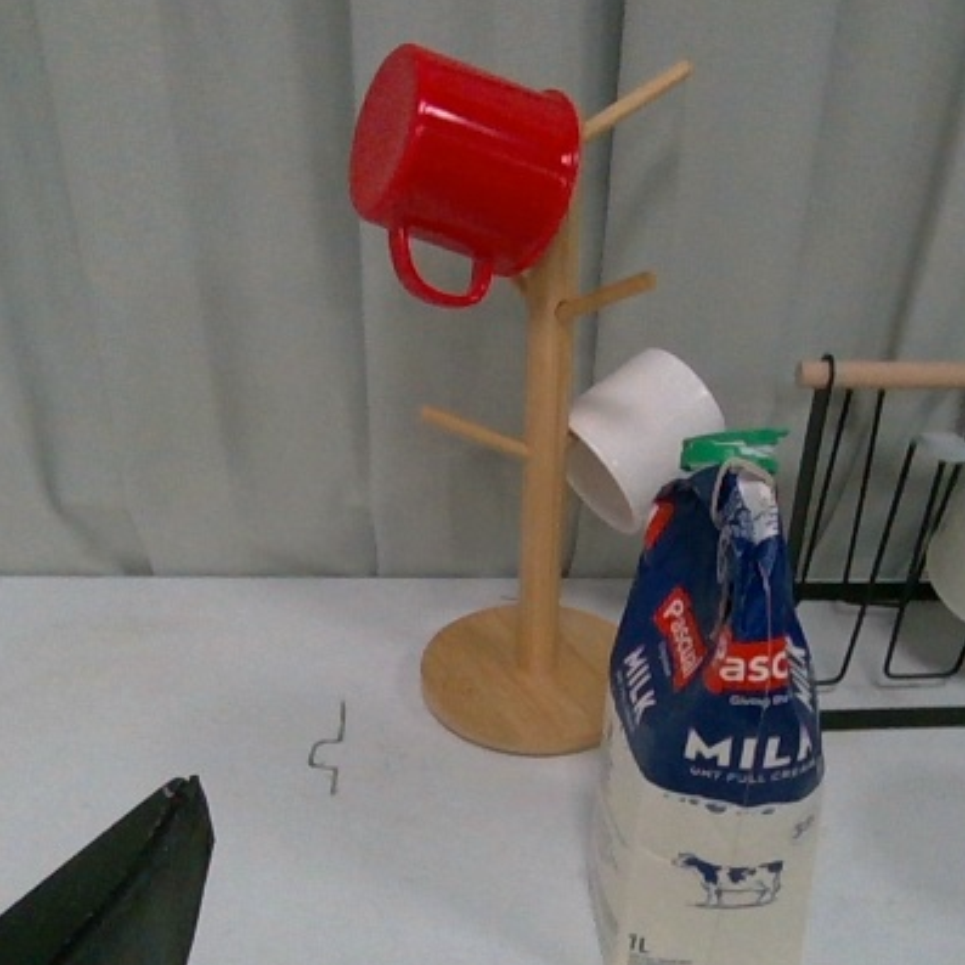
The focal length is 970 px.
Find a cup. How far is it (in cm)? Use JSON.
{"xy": [465, 156], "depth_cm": 35.9}
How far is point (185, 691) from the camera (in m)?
0.535
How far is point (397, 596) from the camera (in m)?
0.623
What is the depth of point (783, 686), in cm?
28.3
